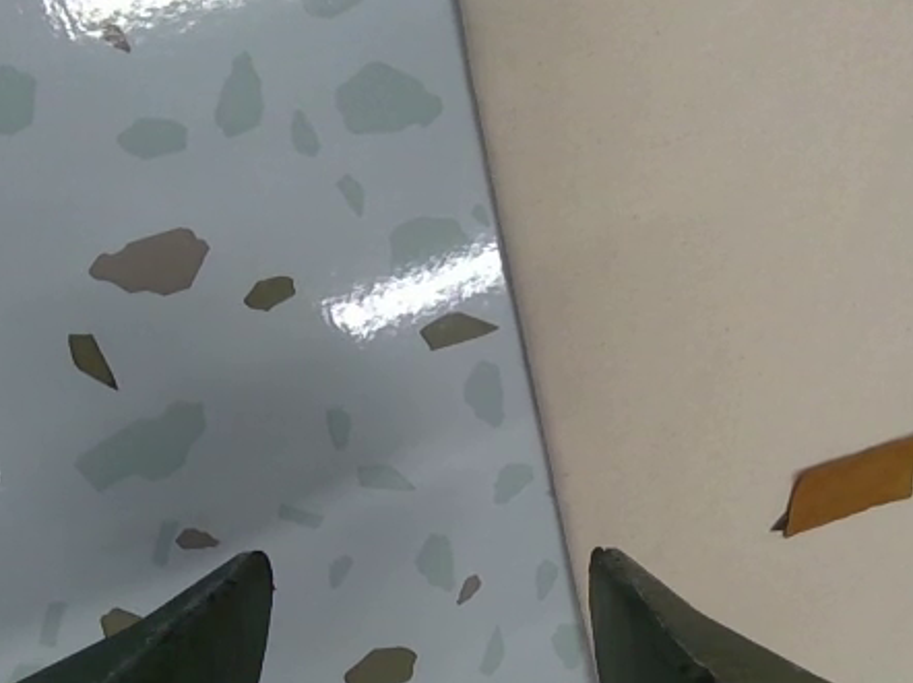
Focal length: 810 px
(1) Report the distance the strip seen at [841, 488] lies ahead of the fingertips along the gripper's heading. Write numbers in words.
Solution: seven centimetres
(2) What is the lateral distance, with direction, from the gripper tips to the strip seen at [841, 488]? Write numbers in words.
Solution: right: twelve centimetres
